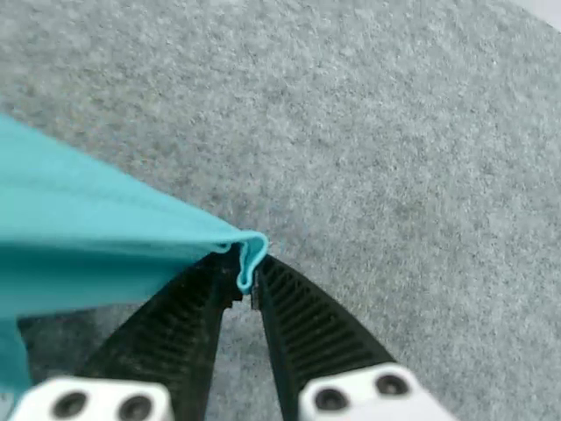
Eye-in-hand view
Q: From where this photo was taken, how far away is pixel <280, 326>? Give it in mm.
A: 101 mm.
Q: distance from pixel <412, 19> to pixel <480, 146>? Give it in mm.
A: 85 mm.
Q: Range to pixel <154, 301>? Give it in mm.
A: 108 mm.
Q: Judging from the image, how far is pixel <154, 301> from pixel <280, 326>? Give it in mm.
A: 35 mm.
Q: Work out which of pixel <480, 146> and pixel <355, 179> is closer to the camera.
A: Pixel <355, 179>.
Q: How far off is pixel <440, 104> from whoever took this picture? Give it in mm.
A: 233 mm.
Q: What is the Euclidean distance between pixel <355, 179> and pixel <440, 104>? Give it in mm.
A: 77 mm.
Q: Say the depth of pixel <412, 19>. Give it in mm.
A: 238 mm.
